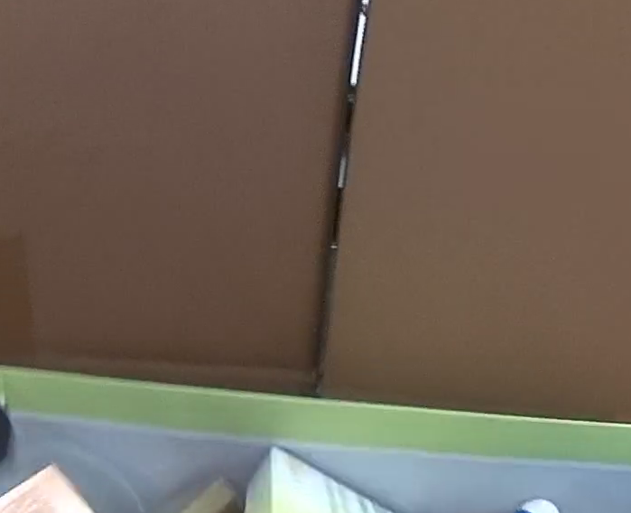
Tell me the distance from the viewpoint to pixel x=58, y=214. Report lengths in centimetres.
around 37.4 centimetres
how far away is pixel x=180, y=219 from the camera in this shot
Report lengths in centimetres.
around 37.1 centimetres
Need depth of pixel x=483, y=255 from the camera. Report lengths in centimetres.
around 36.5 centimetres
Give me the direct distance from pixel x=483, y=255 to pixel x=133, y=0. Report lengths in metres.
around 0.247 metres
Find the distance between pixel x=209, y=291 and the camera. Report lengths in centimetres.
around 38.0 centimetres
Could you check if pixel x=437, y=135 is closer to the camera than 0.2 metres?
nope
